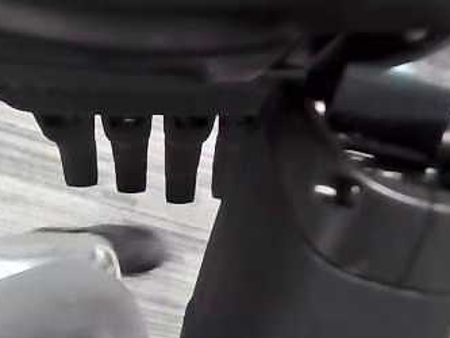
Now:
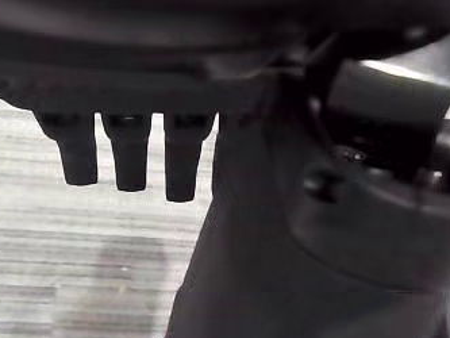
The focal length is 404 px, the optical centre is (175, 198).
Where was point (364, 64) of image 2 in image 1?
on the gripper
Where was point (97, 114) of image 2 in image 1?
on the gripper
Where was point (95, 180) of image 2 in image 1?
on the gripper
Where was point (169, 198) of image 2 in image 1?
on the gripper
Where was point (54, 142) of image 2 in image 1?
on the gripper
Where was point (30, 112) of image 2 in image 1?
on the gripper
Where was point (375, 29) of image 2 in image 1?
on the gripper
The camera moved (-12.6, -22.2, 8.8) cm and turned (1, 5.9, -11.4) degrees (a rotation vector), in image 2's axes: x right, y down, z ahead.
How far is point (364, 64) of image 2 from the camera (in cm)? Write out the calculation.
Match in image 1: it moves with the camera, so can't triangulate
Estimated depth ≈ 5.4 cm
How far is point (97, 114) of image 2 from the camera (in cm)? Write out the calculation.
Match in image 1: it moves with the camera, so can't triangulate
Estimated depth ≈ 6.6 cm
